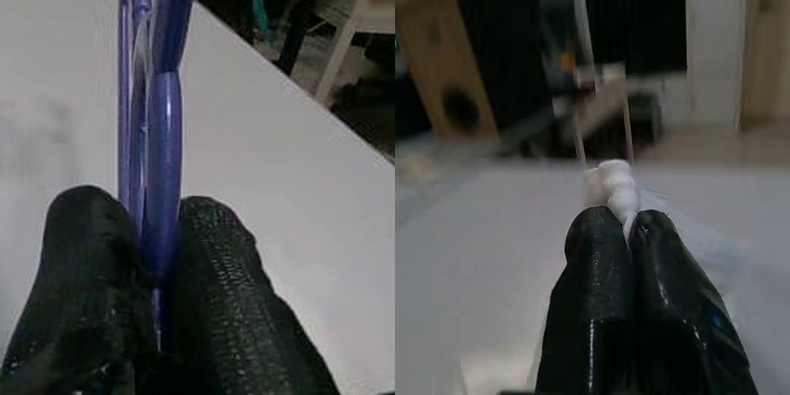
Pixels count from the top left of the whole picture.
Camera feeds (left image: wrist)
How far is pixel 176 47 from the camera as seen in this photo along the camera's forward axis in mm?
74

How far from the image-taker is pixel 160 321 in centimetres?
7.4

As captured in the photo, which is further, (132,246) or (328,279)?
(328,279)

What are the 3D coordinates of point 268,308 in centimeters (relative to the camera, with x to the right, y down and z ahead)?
(0.8, 1.2, 6.9)

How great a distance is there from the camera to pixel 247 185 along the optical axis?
347mm

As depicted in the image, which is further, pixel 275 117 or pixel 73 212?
pixel 275 117

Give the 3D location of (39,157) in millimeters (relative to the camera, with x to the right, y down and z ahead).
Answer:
(-85, -21, 308)

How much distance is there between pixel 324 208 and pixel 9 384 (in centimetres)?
30.3

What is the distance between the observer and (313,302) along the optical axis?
0.923ft

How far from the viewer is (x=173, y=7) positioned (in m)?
0.07

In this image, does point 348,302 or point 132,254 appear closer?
point 132,254

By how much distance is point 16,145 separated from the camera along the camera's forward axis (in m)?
0.31

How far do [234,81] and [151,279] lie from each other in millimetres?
412

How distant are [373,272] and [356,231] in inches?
1.29

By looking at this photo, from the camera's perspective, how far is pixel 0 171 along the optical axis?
28.7 cm

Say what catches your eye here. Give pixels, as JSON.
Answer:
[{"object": "hanger", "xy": [149, 35]}]

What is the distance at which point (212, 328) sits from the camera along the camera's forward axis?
0.216 feet

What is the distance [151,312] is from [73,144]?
0.885ft
